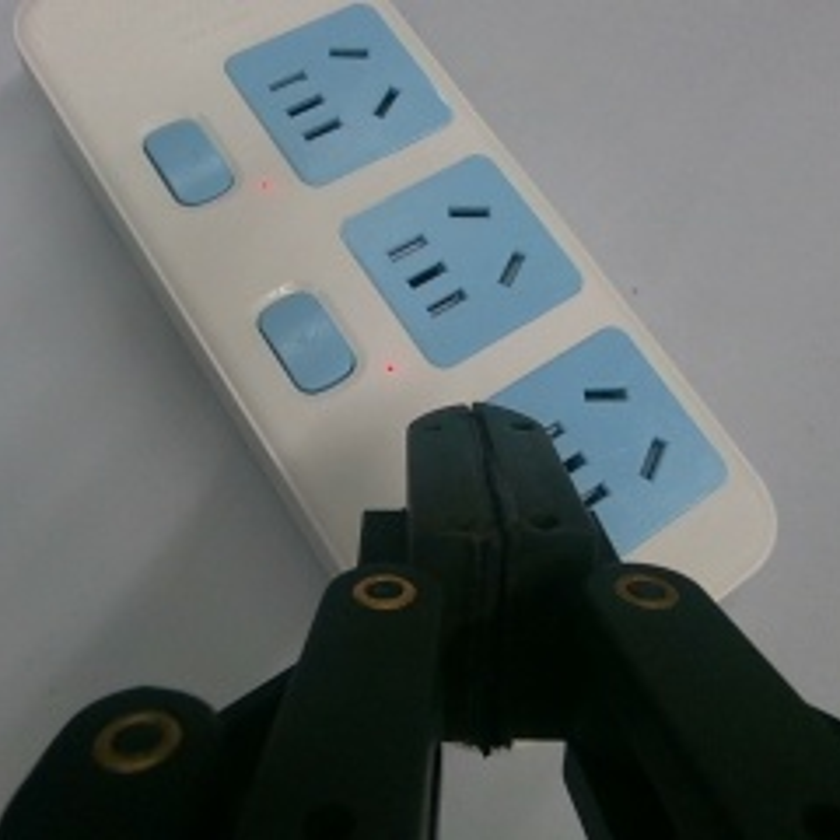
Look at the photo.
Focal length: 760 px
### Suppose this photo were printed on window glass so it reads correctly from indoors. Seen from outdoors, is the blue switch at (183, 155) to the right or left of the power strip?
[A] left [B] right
B

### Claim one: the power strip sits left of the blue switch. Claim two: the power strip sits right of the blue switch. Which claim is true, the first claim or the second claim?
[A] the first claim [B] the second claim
B

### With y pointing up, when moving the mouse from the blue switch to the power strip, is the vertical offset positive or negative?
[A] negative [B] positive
A

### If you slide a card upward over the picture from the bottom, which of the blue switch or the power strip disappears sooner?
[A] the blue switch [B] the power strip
B

